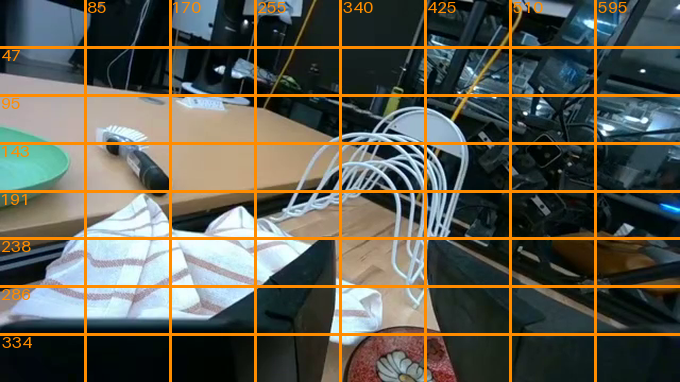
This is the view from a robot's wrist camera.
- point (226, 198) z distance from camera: 63 cm.
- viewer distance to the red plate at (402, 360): 35 cm.
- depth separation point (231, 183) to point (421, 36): 215 cm.
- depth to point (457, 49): 111 cm.
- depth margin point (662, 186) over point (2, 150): 63 cm.
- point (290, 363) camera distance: 6 cm.
